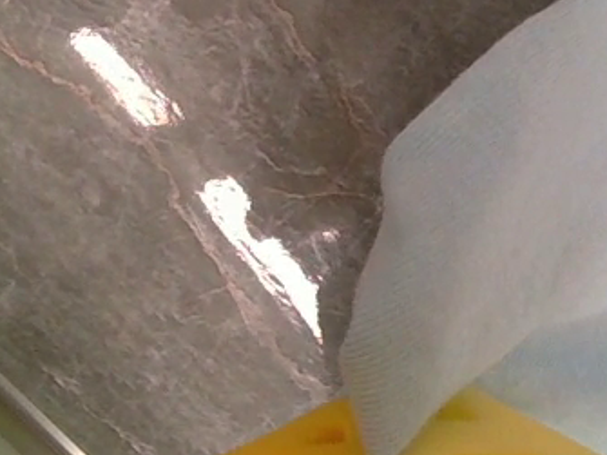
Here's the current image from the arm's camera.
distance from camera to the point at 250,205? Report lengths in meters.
0.137 m

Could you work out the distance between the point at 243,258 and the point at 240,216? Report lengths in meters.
0.009 m

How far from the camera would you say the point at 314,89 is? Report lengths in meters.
0.128 m

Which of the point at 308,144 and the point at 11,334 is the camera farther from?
the point at 11,334

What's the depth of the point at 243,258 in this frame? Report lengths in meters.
0.142 m

